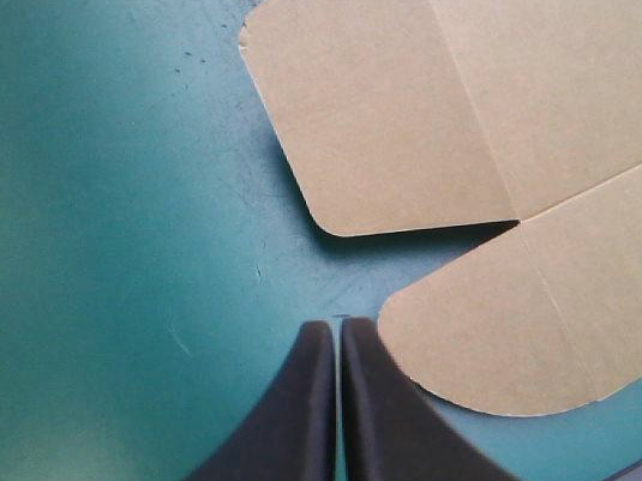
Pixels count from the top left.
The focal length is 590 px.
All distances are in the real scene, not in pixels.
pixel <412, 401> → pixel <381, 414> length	6 millimeters
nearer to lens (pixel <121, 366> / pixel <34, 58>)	pixel <121, 366>
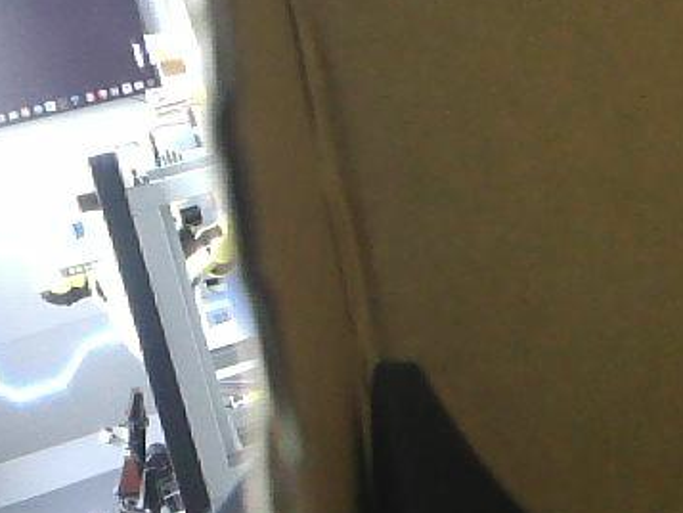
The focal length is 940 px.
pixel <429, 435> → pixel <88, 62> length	5955 millimeters
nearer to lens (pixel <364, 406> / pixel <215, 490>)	pixel <364, 406>
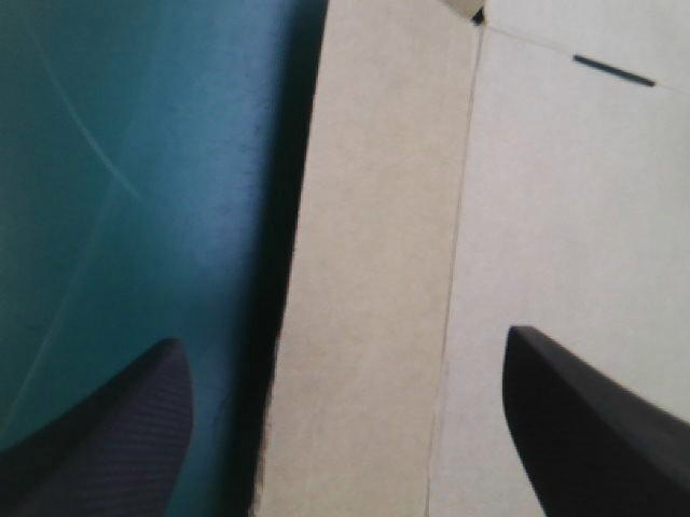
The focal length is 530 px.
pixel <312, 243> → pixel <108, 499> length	136 millimeters
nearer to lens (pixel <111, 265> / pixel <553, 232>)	pixel <111, 265>
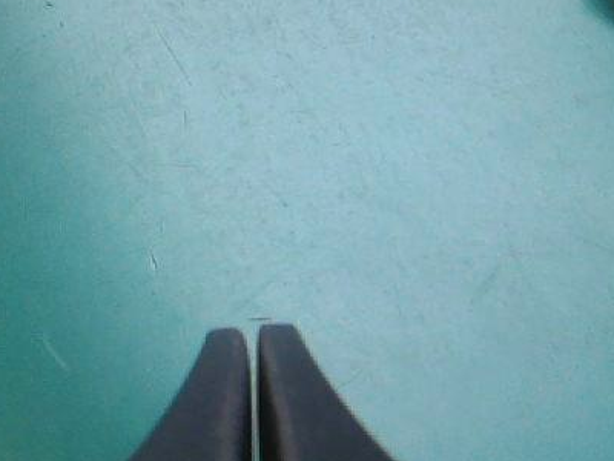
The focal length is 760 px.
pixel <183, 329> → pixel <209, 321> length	11 millimeters
